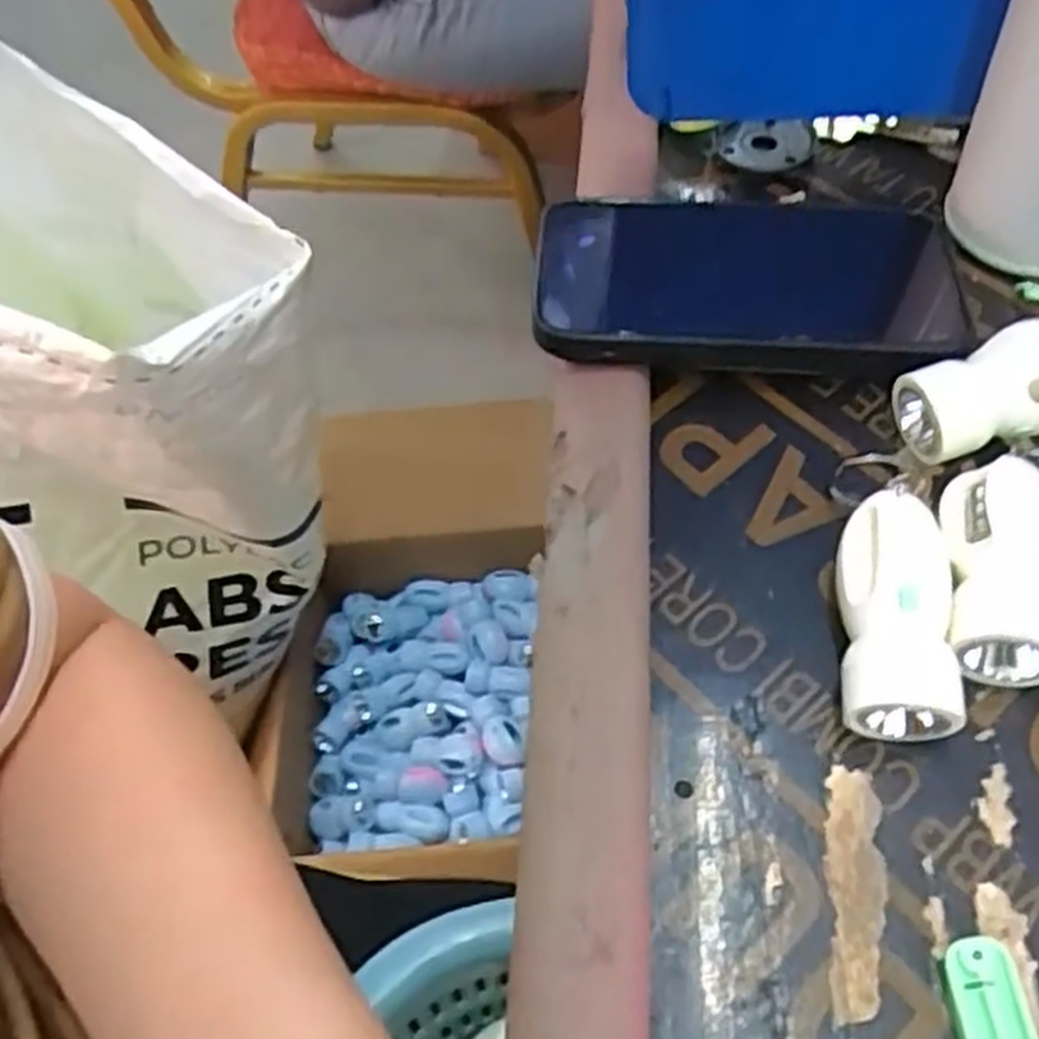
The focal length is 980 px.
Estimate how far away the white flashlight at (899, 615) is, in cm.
27.2
